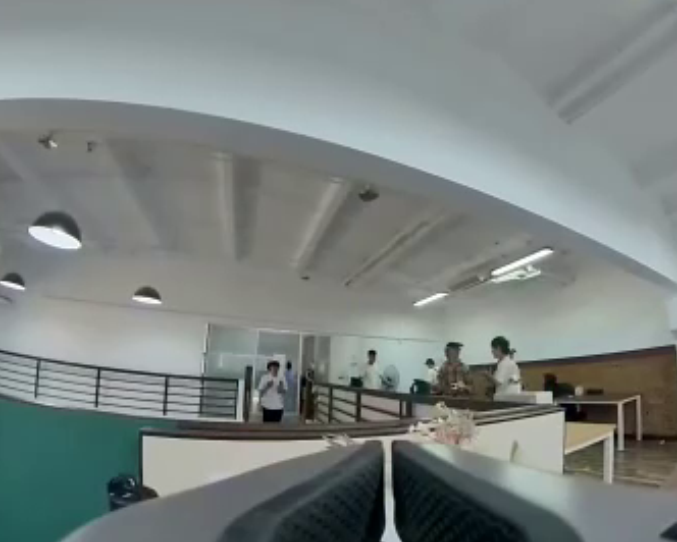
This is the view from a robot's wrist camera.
How far away from the viewer does pixel 592,276 sit?
A: 696 centimetres B: 214 centimetres C: 1256 centimetres D: 386 centimetres
D

How far into the scene is pixel 119,184, counting from the camera?
A: 216 centimetres B: 340 centimetres C: 536 centimetres D: 845 centimetres
B

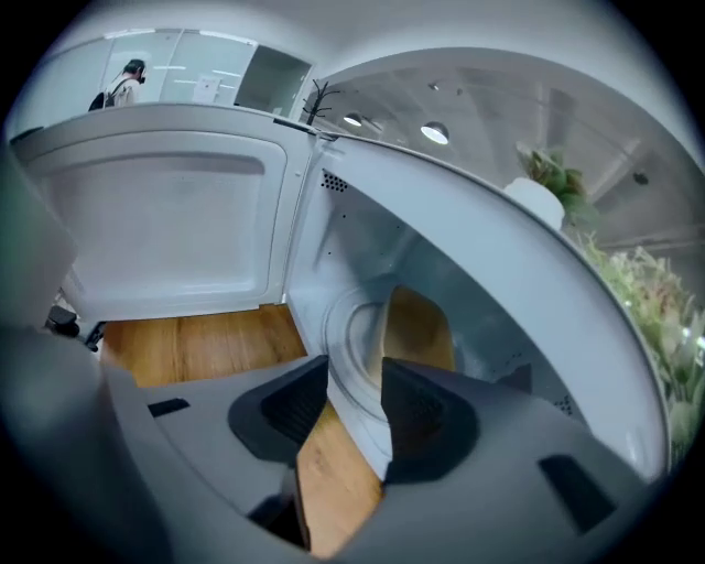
How far away from the viewer does pixel 312,229 sit?
A: 9 centimetres B: 19 centimetres
B

How far into the scene is pixel 344,400, counting from the camera?
A: 17 centimetres B: 36 centimetres
A

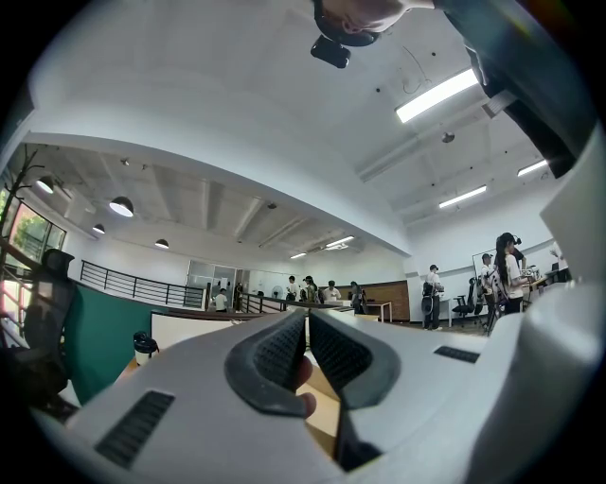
How far away from the viewer does pixel 239,151 sit?
A: 198 centimetres B: 116 centimetres
B

How far into the scene is pixel 418,322, counting from the camera?
A: 316 centimetres B: 88 centimetres C: 166 centimetres D: 46 centimetres
A

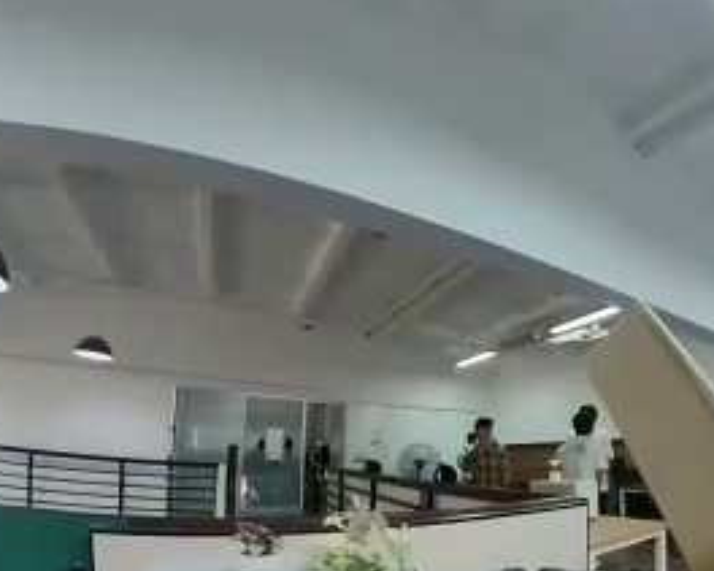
How far away from the viewer does pixel 228,299 sit?
A: 3539 centimetres B: 1038 centimetres C: 562 centimetres D: 1917 centimetres
C

How far into the scene is pixel 520,504, counting from the camera?
A: 234 centimetres B: 74 centimetres C: 132 centimetres D: 415 centimetres
C

